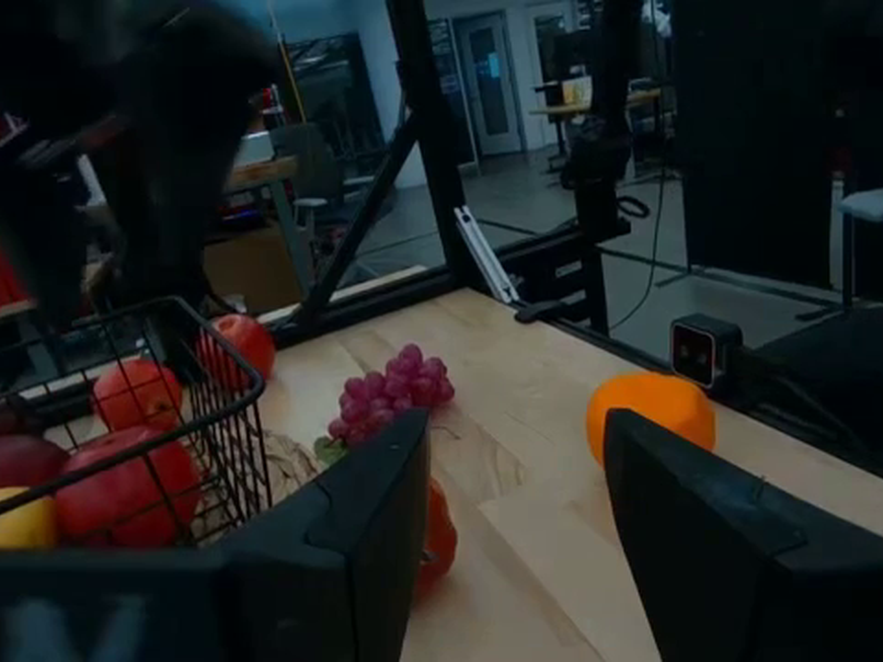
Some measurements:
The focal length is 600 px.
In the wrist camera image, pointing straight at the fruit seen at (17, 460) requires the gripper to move down.
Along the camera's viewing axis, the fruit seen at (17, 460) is 401 millimetres out.
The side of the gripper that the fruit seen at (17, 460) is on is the left.
